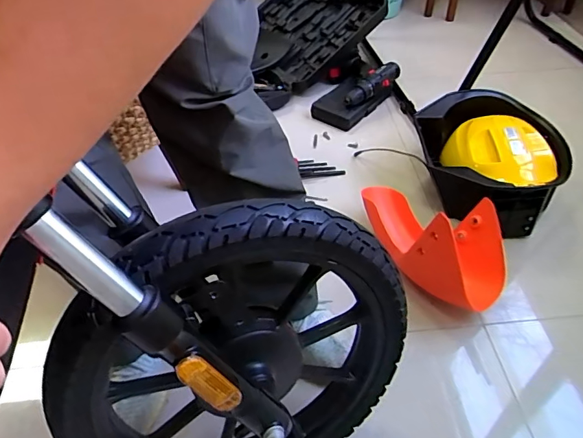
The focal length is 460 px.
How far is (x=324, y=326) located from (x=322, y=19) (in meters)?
1.05

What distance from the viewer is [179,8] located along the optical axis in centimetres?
16.6

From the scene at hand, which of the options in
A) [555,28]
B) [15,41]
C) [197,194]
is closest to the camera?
[15,41]

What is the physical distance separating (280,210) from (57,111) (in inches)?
10.70

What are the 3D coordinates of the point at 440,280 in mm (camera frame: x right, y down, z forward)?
(229, 94, 711)

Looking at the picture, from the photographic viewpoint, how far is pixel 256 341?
1.633ft

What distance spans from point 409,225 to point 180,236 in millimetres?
559

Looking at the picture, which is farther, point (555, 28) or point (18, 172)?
point (555, 28)

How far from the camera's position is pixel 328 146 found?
1110mm

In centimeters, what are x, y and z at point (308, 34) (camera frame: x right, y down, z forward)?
(4.8, -53.4, 133.9)

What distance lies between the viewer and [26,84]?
0.15m

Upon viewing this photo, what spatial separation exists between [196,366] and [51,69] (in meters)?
0.27

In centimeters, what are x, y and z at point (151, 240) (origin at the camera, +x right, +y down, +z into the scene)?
(-11.9, 1.8, 39.4)

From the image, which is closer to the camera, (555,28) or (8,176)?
(8,176)

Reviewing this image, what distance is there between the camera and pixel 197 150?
0.59m

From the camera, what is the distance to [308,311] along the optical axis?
2.292ft

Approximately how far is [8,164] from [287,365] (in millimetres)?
387

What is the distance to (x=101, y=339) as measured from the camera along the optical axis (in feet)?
1.29

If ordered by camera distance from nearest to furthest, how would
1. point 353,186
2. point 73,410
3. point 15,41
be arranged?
point 15,41, point 73,410, point 353,186

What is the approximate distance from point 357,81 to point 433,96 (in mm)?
447

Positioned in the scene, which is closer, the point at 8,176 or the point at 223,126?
the point at 8,176

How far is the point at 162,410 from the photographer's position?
26.40 inches

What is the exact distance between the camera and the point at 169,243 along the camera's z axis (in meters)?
0.39
